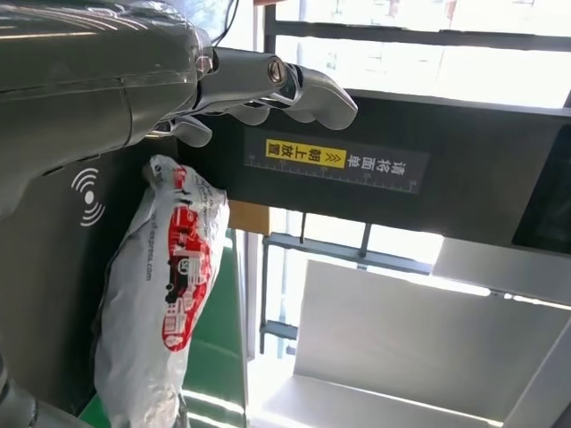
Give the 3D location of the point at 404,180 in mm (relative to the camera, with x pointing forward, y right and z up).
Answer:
(355, 106, 30)

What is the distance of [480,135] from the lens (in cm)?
32.3

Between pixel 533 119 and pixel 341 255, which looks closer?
pixel 533 119

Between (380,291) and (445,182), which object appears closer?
(445,182)

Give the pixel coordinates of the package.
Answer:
(162, 285)

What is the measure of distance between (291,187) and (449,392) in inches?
88.80

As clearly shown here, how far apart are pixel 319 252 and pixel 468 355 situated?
96.7 cm

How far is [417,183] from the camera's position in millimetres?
353

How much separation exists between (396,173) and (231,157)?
0.516 ft

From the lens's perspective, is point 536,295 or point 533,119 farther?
point 536,295

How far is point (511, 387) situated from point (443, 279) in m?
0.734

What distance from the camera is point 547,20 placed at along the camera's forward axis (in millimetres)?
1622

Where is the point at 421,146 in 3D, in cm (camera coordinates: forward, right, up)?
(33.8, 11.4, 5.7)

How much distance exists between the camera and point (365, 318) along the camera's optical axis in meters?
2.078

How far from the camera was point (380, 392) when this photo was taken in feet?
7.312

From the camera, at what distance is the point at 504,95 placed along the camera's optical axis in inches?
70.74

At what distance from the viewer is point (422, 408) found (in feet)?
7.269

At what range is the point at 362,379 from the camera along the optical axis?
7.240 ft
